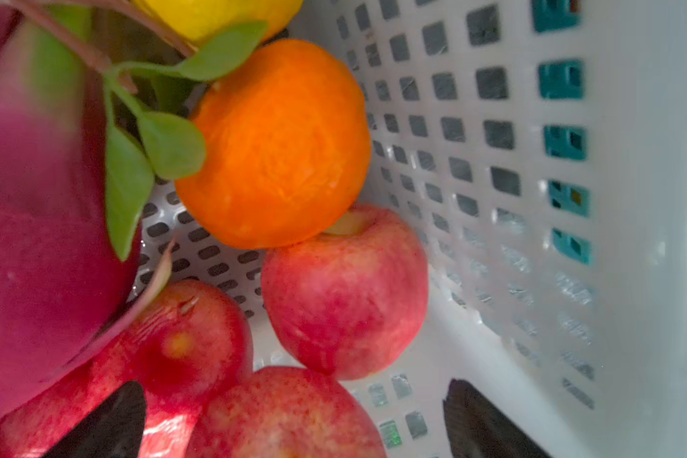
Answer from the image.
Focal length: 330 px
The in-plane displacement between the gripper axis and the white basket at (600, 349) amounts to 6.5cm to the right and 3.2cm up.
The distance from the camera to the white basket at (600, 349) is 6.9cm.
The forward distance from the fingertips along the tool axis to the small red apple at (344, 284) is 2.3cm.
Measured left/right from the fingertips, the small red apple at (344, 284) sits 1.7cm to the right.
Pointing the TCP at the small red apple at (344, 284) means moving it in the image up.
